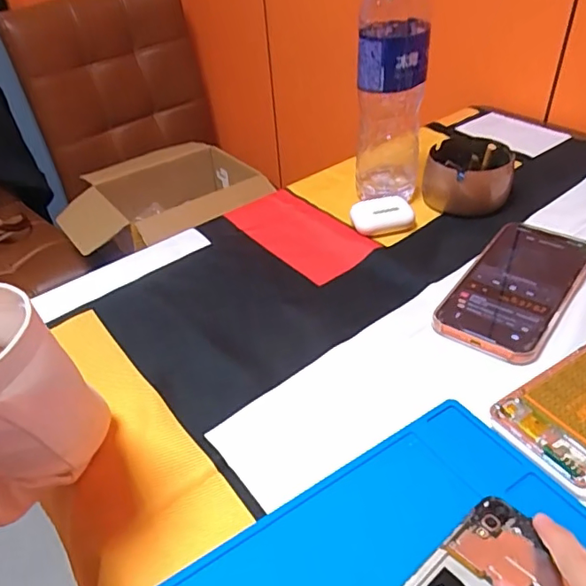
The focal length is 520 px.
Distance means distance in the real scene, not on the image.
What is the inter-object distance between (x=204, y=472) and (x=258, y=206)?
0.338 meters

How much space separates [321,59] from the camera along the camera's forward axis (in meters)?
1.562

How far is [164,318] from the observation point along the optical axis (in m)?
0.458

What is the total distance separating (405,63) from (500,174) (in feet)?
0.488

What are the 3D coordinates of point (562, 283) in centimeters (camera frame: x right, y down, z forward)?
(21.9, -0.6, 43.5)

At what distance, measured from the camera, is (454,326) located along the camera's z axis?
410 millimetres

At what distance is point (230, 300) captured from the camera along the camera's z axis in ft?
1.538

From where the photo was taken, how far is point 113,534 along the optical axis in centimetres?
30.0

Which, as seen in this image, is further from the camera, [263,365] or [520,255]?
[520,255]

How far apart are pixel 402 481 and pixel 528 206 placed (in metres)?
0.358

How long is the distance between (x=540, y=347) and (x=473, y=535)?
6.41 inches

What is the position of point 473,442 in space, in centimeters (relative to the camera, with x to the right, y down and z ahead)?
(11.6, 9.7, 33.3)

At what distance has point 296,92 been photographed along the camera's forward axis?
1.667m

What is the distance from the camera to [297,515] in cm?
30.1

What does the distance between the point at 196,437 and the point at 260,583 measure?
0.108 metres

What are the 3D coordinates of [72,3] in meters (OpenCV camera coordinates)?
(-0.468, -0.606, 1.144)

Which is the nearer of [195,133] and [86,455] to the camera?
[86,455]

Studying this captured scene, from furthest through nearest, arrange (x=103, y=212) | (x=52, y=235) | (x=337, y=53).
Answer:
(x=337, y=53) > (x=52, y=235) > (x=103, y=212)

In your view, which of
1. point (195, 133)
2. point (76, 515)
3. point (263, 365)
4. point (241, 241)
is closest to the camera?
point (76, 515)

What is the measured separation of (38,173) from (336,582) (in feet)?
4.240

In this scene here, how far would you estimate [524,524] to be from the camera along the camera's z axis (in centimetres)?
28.0

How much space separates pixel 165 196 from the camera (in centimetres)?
111.4

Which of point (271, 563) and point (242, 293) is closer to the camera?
point (271, 563)
